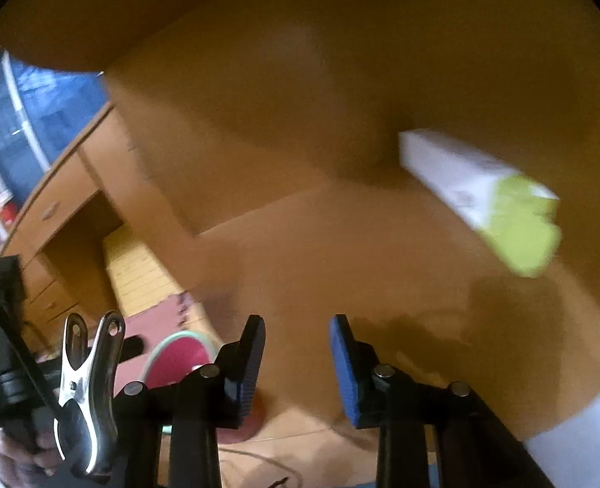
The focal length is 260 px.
**Question:** How far away from the viewer does the point at 272,215 sit in centimeters? Digits only.
**Answer:** 35

**Question:** How far away from the viewer does the point at 340,153 sit in centimeters? Digits only.
**Answer:** 33

**Question:** How far away from the viewer does the point at 332,45 sit in centimeters? Digits only.
**Answer:** 24

**Question:** How far away from the viewer does the point at 423,186 sit in centimeters? Digits only.
**Answer:** 29

**Question:** How far away from the viewer does the point at 123,169 sit in centimeters? Digits only.
**Answer:** 59

**Question:** How far away from the viewer does the point at 360,381 sit in centimeters? Digits only.
**Answer:** 8

**Question:** How much is the distance from the point at 272,215 to the point at 423,186 in centimeters? Digits only.
**Answer:** 20

**Question:** So how far away from us is the point at 266,247 in this picture in centimeters? Digits only.
**Answer:** 31

